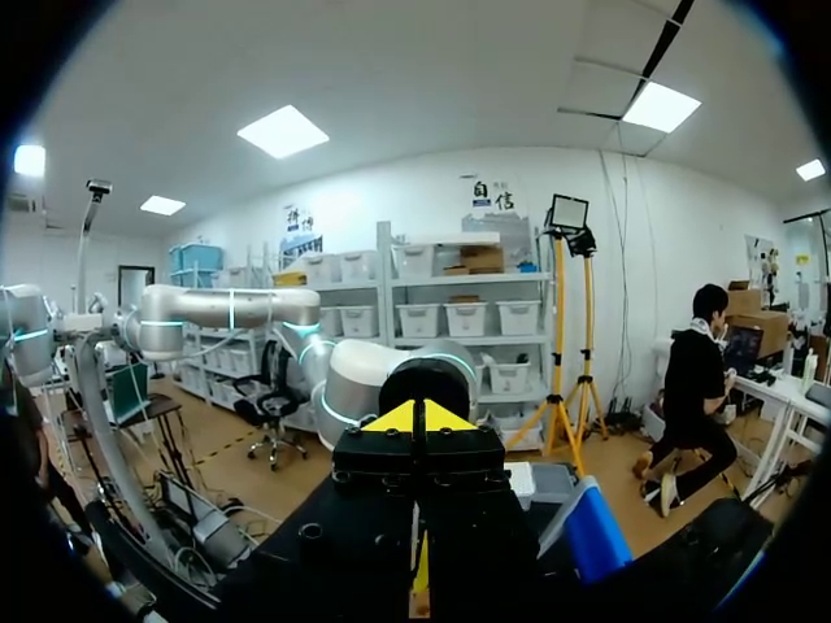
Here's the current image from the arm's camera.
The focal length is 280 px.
To fit around the small white box at pixel x=420, y=318, the fingers should spread 0.26 meters.
